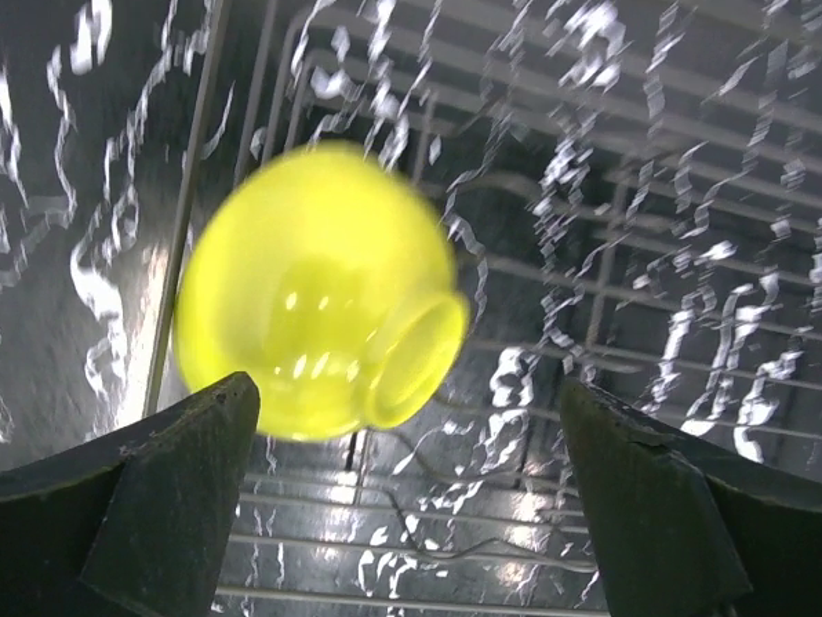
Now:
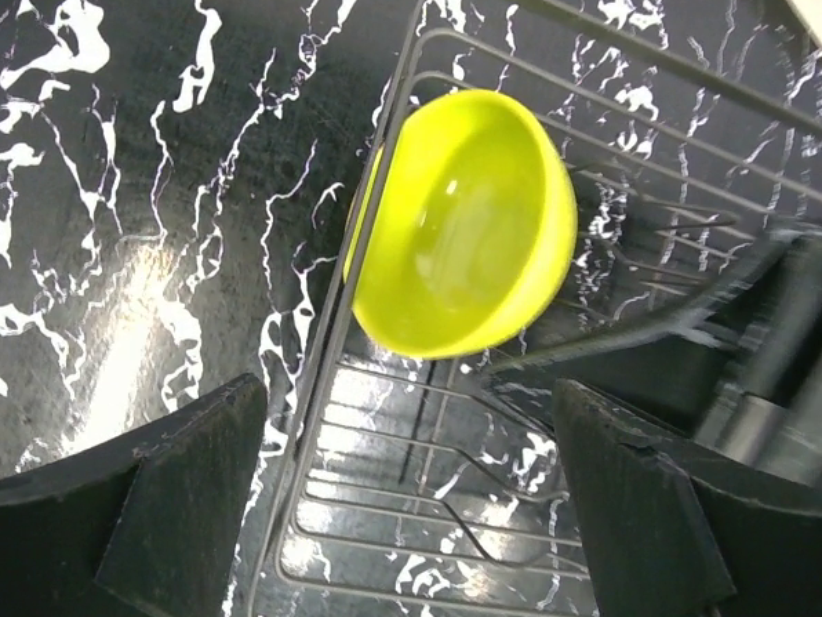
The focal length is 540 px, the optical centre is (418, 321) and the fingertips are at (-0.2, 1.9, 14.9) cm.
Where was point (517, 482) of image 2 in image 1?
[485, 454]
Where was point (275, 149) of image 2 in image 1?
[186, 103]
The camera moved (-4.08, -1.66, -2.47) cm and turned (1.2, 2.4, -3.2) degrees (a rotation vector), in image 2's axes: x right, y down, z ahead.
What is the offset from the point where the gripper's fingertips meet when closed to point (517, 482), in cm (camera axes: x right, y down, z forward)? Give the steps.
Same point in image 1: (485, 454)
Lens distortion: small
Corrected for the turn = (485, 454) rotated by (-1.2, -2.4, 3.2) degrees = (455, 468)
Shift in x = 455 - 517 = -62 px
Pixels from centre = 455 - 418 = 37 px
Depth = (focal length * move right - pixels from centre * move ahead) / shift = (540 * (-4.08) - 37 * (-2.47)) / (-62) = (-2203.2 - (-91.39)) / (-62) = -2111.81 / (-62) = 34.1 cm
Right of the camera = (x - centre x) * depth / focal length = (517 - 418) * 34.1 / 540 = 6.3 cm
Down from the camera = (y - centre y) * depth / focal length = (482 - 321) * 34.1 / 540 = 10.2 cm
Offset = (right, down, depth) - fingertips = (6.3, 10.2, 34.1) - (-0.2, 1.9, 14.9) = (6.5, 8.3, 19.2) cm
Between the fingers? no
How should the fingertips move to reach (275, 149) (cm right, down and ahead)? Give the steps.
Same point in image 1: (186, 103)
Lens distortion: small
Corrected for the turn = (186, 103) rotated by (-1.2, -2.4, 3.2) degrees = (173, 99)
Shift in x = 173 - 275 = -102 px
Pixels from centre = 173 - 418 = -245 px
Depth = (focal length * move right - pixels from centre * move ahead) / shift = (540 * (-4.08) - (-245) * (-2.47)) / (-102) = (-2203.2 - 605.15) / (-102) = -2808.35 / (-102) = 27.5 cm
Right of the camera = (x - centre x) * depth / focal length = (275 - 418) * 27.5 / 540 = -7.3 cm
Down from the camera = (y - centre y) * depth / focal length = (149 - 321) * 27.5 / 540 = -8.8 cm
Offset = (right, down, depth) - fingertips = (-7.3, -8.8, 27.5) - (-0.2, 1.9, 14.9) = (-7.1, -10.7, 12.6) cm
Between the fingers? no
